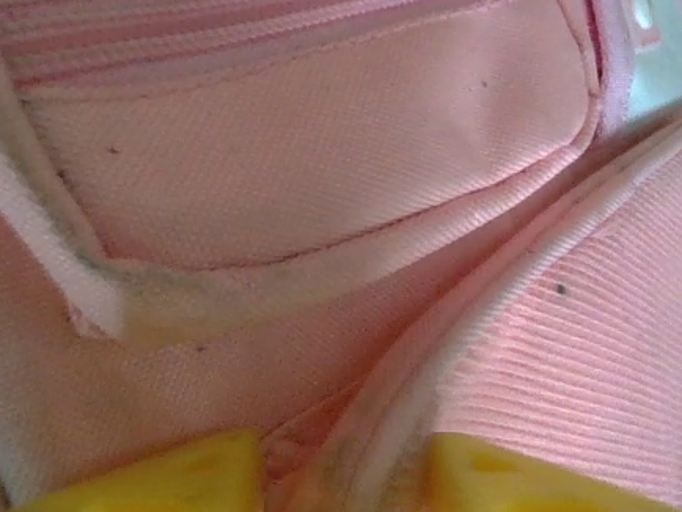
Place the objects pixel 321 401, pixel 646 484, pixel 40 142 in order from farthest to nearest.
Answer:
pixel 646 484 > pixel 321 401 > pixel 40 142

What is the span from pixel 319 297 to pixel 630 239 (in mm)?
75

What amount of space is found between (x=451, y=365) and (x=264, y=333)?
0.029 m

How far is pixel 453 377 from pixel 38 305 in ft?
0.192

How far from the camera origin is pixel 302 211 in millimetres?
88

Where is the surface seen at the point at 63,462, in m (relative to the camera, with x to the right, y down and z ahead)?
(-0.033, 0.025, 0.074)

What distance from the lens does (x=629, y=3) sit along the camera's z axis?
0.134m

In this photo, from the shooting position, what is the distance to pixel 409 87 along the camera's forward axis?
0.326 feet

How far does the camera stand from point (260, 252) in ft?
0.280

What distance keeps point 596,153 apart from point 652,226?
0.022 m

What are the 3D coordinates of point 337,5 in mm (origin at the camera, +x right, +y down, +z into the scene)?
(-1, -38, 93)

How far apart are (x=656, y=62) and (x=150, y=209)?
123mm

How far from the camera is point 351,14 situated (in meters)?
0.095

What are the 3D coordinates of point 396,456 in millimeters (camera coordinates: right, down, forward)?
(8, 27, 86)

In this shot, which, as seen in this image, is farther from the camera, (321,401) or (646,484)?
(646,484)

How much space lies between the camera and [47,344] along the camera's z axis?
0.240 ft

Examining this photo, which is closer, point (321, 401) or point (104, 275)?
point (104, 275)

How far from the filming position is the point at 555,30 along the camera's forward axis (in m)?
0.121

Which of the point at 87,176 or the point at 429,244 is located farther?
the point at 429,244

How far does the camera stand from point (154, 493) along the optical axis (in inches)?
2.83

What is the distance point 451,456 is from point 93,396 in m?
0.046

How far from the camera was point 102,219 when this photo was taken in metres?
0.074

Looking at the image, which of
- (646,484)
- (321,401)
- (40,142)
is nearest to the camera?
(40,142)
